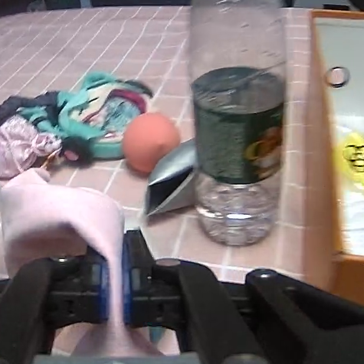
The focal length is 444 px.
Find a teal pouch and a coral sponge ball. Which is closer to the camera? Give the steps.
Teal pouch: pixel (107, 109), depth ≈ 45.2 cm
Coral sponge ball: pixel (151, 142), depth ≈ 37.0 cm
Compare the depths: 37.0 < 45.2
Closer to the camera: coral sponge ball
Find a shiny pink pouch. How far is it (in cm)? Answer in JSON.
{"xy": [15, 144], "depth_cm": 40.8}
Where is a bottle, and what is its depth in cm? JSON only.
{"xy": [236, 91], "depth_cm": 24.1}
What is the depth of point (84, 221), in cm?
14.3
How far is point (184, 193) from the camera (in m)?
0.338
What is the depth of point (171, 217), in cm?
34.7
